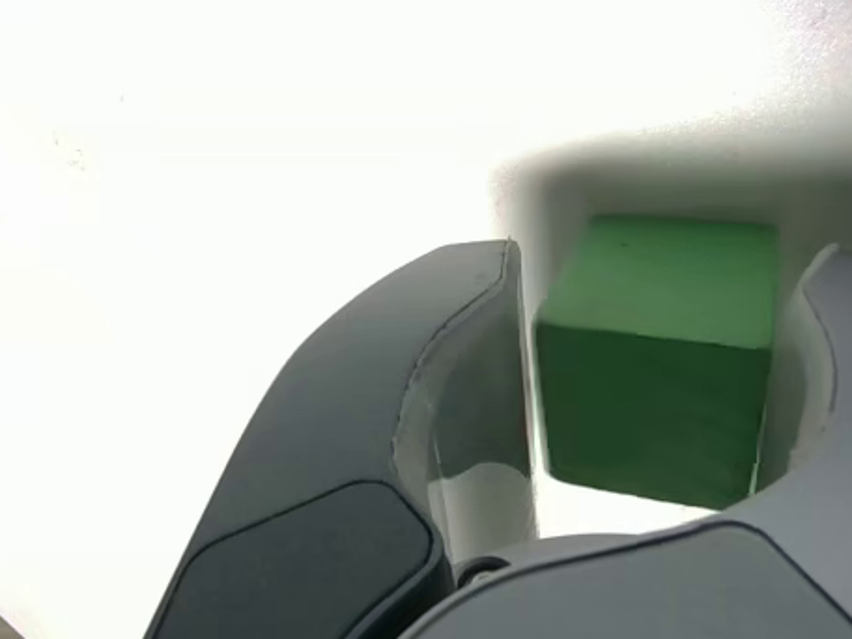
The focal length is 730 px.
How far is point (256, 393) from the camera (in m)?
0.23
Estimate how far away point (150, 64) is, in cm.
16.5
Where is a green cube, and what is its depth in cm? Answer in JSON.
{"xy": [656, 318], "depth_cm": 11.4}
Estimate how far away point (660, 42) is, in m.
0.13
